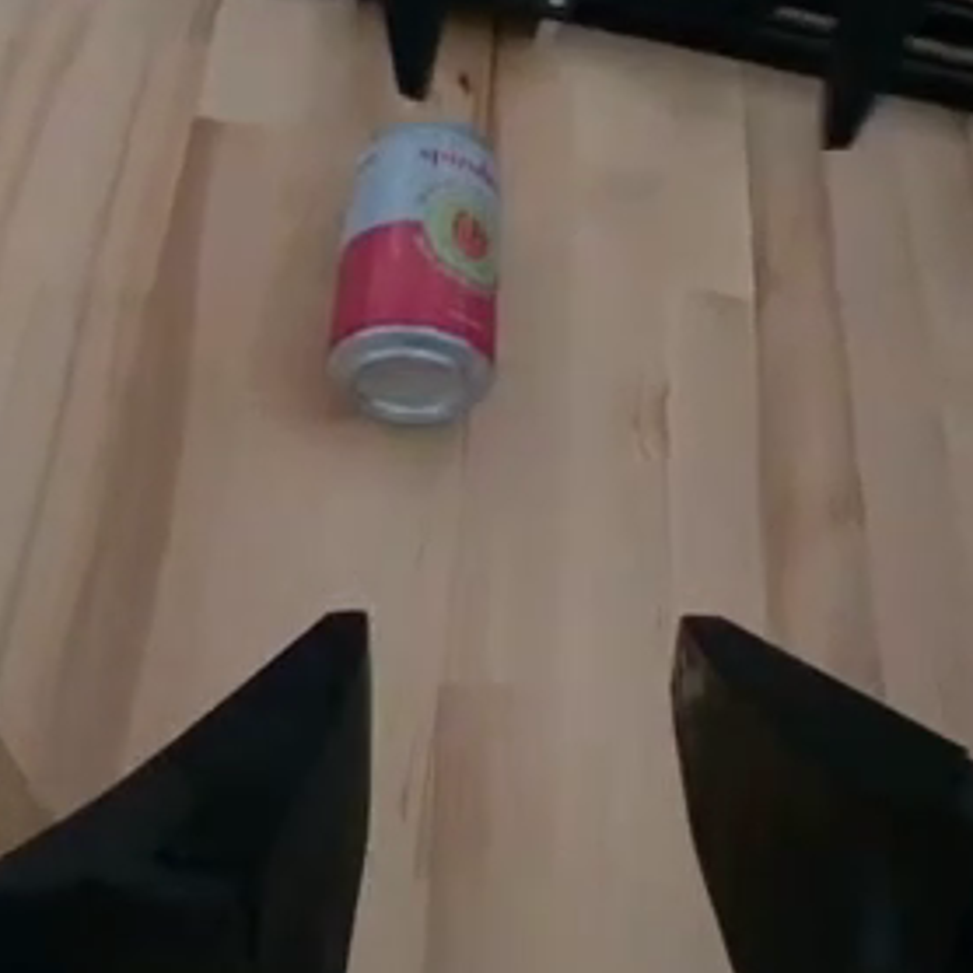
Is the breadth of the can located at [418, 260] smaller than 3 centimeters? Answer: no
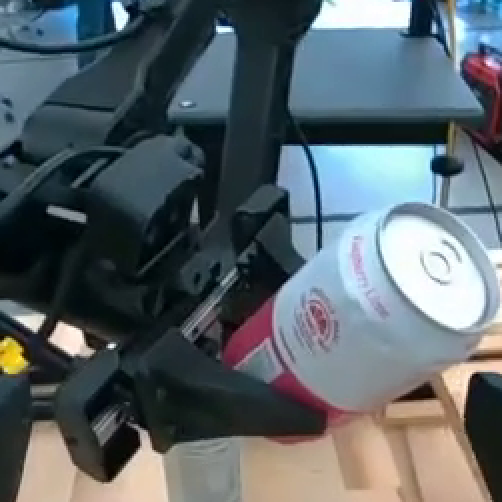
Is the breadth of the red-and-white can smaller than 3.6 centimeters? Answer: no
